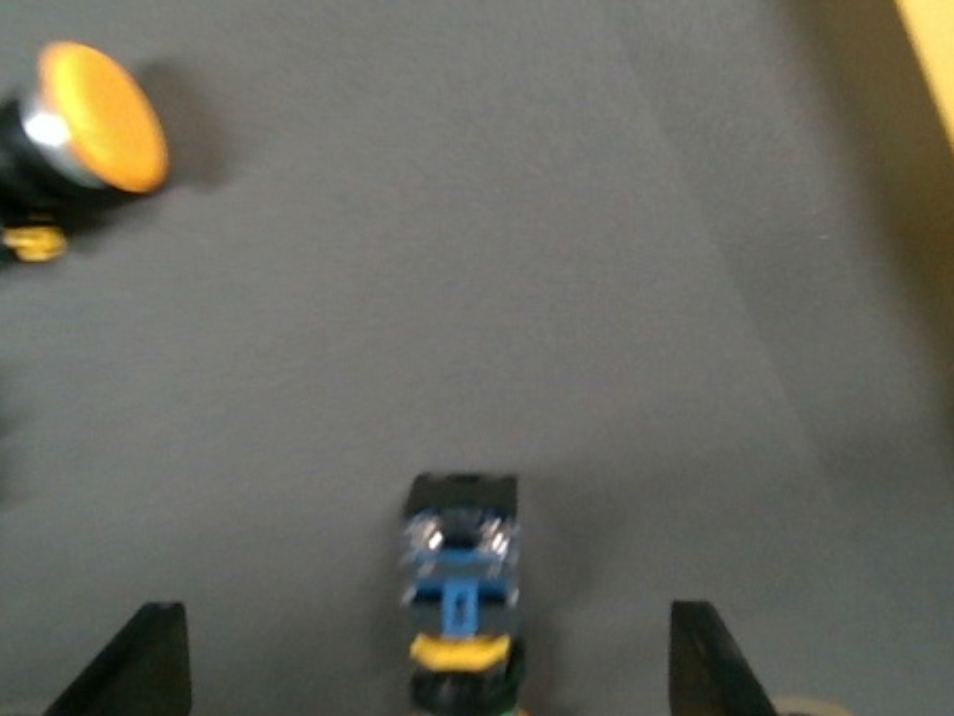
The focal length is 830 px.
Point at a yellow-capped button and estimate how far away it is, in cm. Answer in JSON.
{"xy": [113, 126], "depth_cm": 20.2}
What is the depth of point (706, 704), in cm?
12.3
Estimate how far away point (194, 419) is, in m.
0.237
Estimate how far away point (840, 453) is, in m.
0.234
